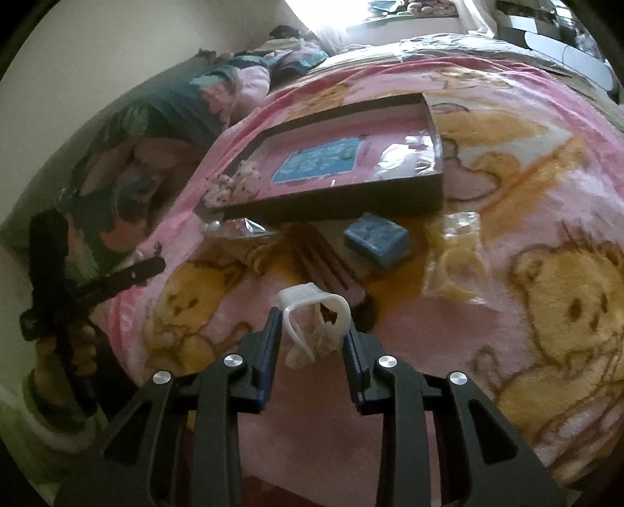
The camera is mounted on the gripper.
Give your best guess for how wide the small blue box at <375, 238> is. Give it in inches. approximately 1.8in
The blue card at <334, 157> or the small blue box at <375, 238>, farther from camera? the blue card
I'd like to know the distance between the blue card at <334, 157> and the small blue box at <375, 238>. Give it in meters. approximately 0.176m
